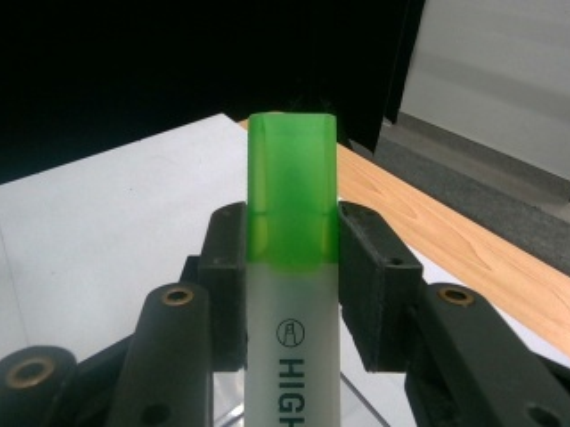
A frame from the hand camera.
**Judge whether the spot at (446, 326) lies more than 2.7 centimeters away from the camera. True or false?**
true

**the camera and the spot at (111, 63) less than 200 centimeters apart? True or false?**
true

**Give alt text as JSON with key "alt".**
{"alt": "A black gripper holding a highlighter with a green cap above a white surface"}

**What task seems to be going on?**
Gripping or moving a highlighter

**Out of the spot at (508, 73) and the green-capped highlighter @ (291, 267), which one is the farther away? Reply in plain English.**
It would be the spot at (508, 73).

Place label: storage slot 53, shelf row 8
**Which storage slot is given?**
Slot 53

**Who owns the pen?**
The photo can't show who owns it.

